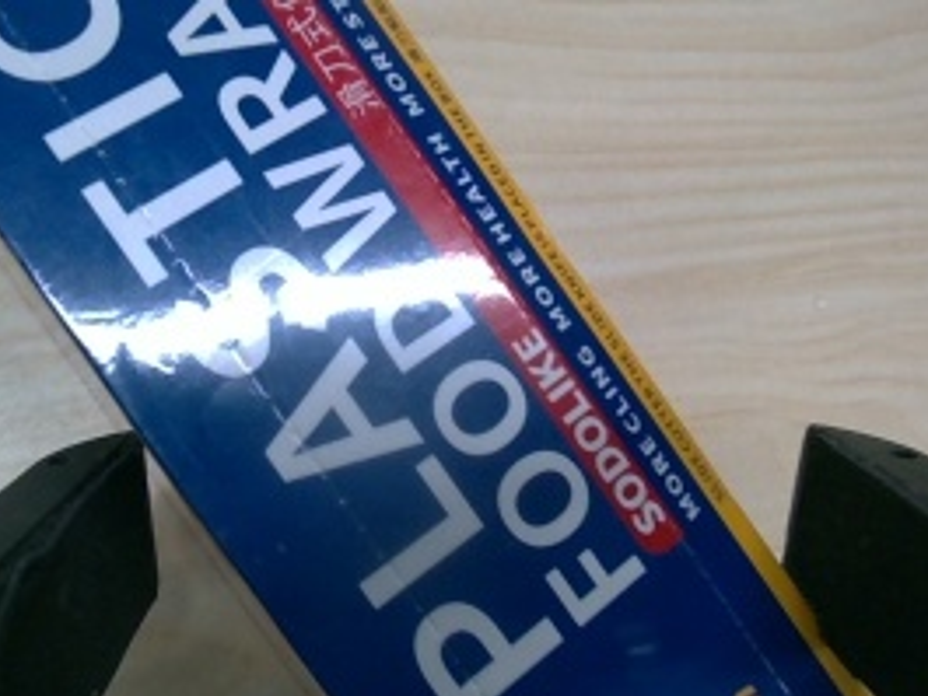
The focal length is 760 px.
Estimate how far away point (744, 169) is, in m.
0.165
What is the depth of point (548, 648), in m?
0.074
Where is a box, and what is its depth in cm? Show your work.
Position in the image: (390, 400)
Edge pixels: (219, 544), (568, 298)
Size in pixels = sqrt((568 - 219)**2 + (544 - 298)**2) = 427 px
True size ~ 4.3 cm
Depth = focal length * true size / size in pixels = 760 * 4.3 / 427 = 7.7 cm
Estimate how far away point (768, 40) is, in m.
0.173
